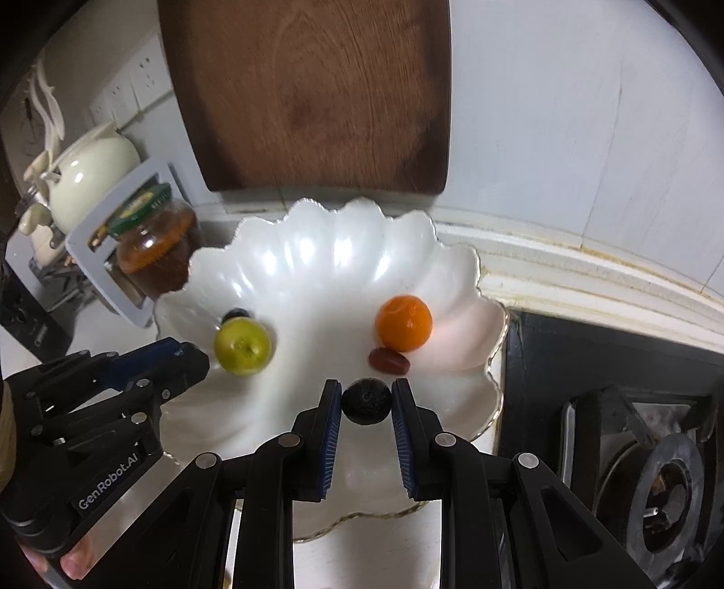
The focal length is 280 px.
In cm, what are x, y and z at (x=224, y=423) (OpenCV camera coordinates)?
(-11.3, 8.9, 18.9)

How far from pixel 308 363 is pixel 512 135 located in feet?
0.851

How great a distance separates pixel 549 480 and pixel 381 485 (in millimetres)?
108

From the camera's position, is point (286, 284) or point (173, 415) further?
point (286, 284)

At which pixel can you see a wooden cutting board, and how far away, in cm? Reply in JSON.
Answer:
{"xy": [311, 95], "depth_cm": 16.6}

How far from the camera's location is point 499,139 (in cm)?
18.0

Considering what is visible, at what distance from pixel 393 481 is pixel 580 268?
27.1 cm

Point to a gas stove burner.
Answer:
(669, 491)

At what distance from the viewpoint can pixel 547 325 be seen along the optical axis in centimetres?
22.5

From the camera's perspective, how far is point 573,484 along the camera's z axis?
0.117m

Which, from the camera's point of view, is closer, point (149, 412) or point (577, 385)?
point (149, 412)

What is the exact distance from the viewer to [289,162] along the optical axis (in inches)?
8.75

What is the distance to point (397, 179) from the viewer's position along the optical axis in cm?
20.8

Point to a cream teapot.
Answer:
(93, 171)

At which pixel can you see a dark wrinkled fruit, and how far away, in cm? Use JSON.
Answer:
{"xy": [367, 401], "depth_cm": 11.1}

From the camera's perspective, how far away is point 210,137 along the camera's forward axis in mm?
213

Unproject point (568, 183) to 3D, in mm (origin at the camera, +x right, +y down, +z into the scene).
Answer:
(182, -115, 183)

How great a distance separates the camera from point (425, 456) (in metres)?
0.069

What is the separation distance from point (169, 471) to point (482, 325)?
29.1 centimetres

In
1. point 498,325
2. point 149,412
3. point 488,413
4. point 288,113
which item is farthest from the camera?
point 288,113

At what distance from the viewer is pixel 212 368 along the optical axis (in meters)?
0.220
